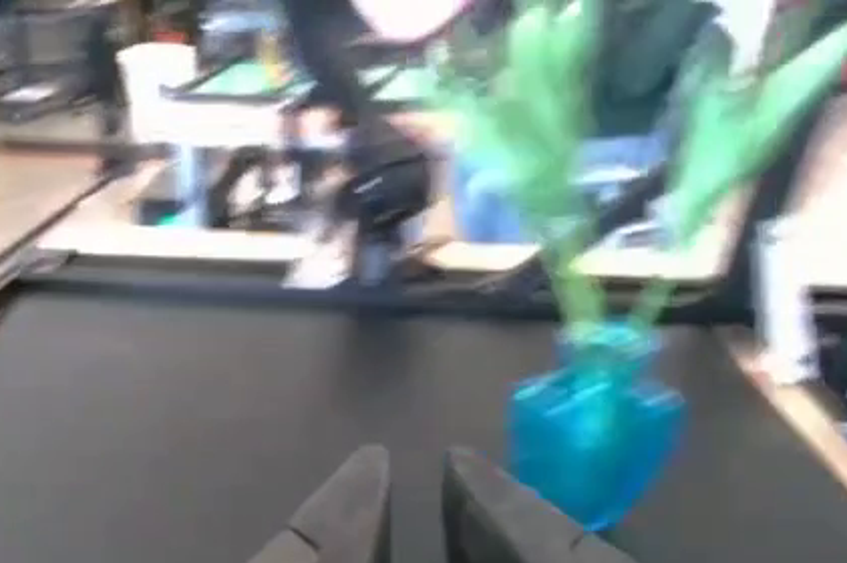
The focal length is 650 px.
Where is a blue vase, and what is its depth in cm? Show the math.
Position in the image: (598, 431)
Edge pixels: (543, 376), (663, 465)
Span in the image = √((663 - 543)² + (465 - 376)²) = 149 px
Physical span ≈ 8.2 cm
Depth = focal length · physical span / span in the image = 650 · 8.2 / 149 = 35.8 cm
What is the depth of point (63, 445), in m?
0.457
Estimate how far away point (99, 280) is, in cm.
66.7
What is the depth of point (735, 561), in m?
0.382
